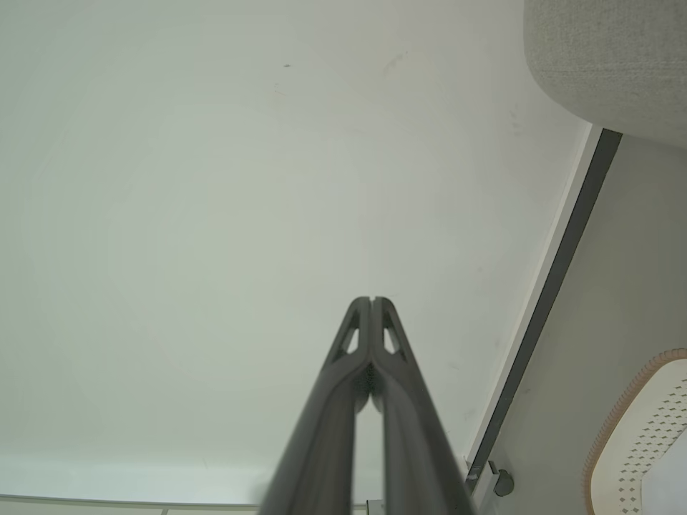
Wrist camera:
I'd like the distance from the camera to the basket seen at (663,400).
36.5 cm.
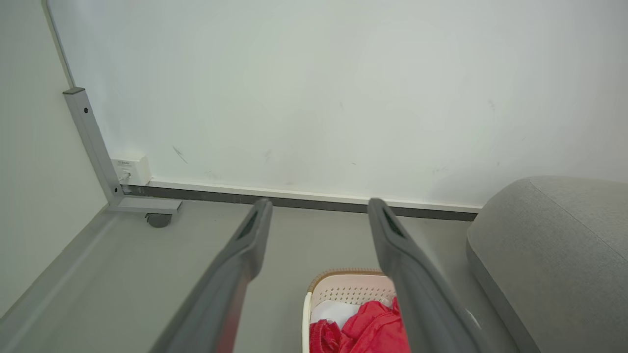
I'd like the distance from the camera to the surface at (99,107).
64.2 cm.
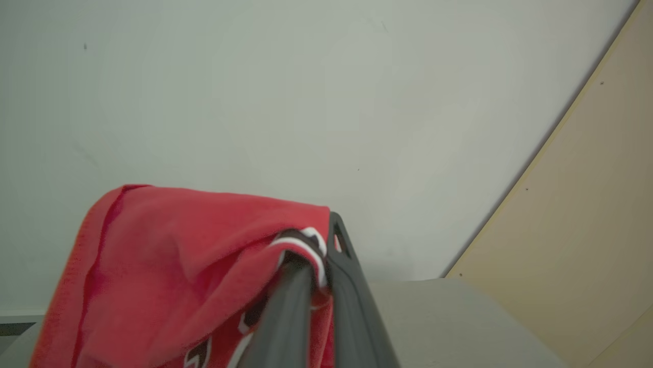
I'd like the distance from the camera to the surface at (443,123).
50.7 cm.
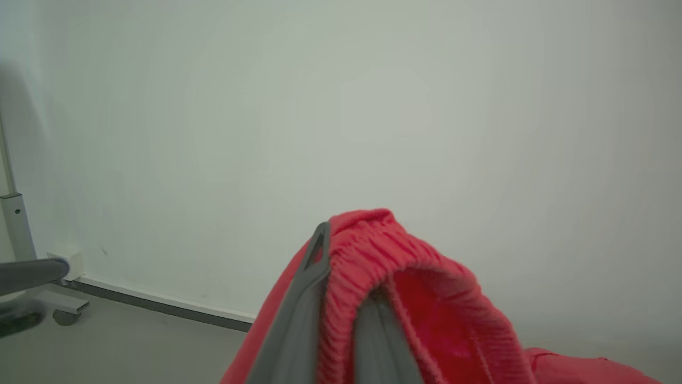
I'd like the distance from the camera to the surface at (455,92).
54.0 cm.
